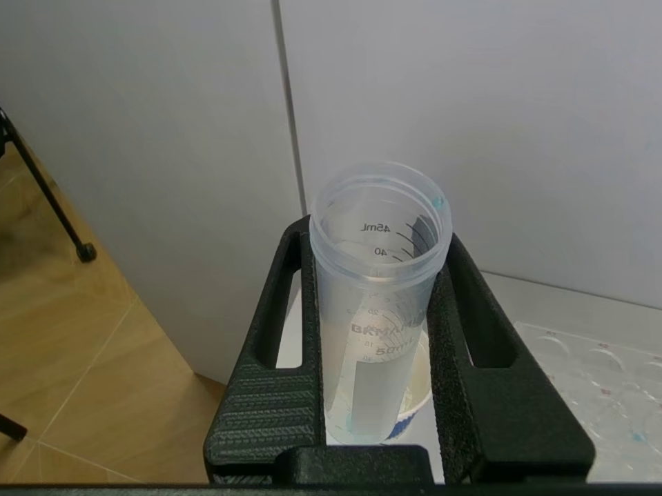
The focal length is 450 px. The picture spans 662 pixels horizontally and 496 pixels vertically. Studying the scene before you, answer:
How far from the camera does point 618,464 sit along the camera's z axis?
1.143ft

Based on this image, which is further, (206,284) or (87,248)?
(87,248)

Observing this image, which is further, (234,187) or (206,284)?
(206,284)

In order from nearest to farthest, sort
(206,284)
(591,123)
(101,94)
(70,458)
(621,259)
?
(591,123), (621,259), (101,94), (206,284), (70,458)

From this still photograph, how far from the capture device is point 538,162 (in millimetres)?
343

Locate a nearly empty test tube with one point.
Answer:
(376, 290)

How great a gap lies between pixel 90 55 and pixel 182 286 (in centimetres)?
46.8

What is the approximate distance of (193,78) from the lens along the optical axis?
1.325 feet

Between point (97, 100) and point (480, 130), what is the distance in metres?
0.40

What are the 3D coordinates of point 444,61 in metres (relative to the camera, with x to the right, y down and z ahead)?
(0.079, -0.129, 0.306)

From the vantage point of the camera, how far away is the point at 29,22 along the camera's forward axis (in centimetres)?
42.2

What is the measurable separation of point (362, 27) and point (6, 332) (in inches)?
62.91

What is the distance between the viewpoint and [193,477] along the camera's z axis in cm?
111.4

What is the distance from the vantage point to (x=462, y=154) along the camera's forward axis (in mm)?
360

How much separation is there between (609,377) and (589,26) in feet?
0.92

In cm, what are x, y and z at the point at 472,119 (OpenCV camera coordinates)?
(10.6, -9.7, 33.3)

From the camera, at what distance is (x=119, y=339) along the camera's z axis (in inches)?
53.69

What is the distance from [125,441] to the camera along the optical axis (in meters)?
1.18
